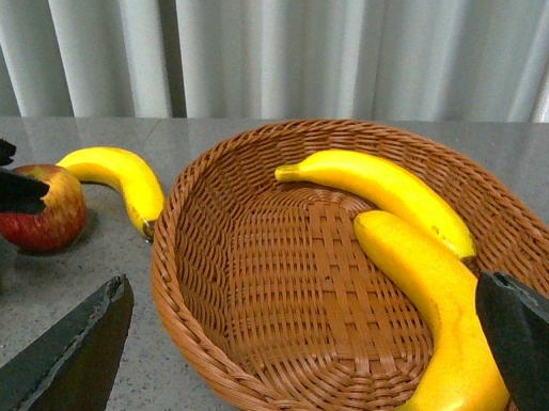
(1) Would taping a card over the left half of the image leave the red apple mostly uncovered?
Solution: no
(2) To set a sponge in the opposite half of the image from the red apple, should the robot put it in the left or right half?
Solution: right
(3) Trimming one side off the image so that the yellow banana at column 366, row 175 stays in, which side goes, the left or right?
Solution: left
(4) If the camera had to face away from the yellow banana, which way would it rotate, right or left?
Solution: left
